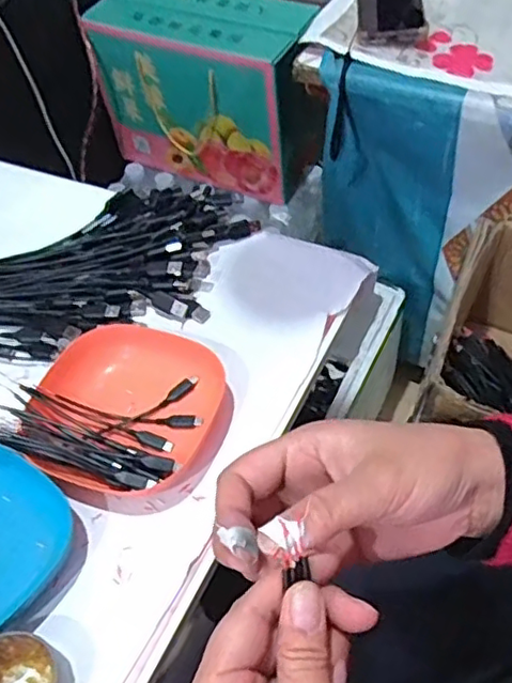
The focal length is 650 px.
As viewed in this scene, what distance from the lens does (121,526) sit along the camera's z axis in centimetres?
45.5

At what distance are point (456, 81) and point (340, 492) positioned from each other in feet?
1.990

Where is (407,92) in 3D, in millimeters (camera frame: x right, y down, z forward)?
(166, -267, 734)

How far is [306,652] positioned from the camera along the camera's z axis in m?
0.237

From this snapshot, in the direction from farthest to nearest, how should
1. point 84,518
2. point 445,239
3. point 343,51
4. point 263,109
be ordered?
point 263,109
point 445,239
point 343,51
point 84,518

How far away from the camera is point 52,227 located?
66.3 centimetres

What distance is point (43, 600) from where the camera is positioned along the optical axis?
41.8 centimetres

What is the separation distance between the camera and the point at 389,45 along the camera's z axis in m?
0.767

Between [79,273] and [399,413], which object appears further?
[399,413]

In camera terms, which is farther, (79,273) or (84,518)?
(79,273)

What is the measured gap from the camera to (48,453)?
46.7cm

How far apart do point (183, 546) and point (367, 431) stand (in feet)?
0.652

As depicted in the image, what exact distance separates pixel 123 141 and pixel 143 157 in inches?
1.58

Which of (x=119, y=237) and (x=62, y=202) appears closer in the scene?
(x=119, y=237)

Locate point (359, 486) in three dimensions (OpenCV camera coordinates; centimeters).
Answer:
(4.4, 6.2, 26.9)

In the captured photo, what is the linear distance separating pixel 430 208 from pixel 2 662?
700mm

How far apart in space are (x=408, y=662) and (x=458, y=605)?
0.057 meters

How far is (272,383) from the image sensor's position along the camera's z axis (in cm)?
52.5

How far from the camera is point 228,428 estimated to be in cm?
49.9

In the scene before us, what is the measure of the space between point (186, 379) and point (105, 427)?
72 mm

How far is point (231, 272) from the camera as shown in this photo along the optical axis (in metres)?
0.607

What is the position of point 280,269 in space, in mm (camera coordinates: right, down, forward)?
(23, -64, 606)

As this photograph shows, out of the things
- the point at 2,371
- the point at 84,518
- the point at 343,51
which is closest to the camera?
the point at 84,518
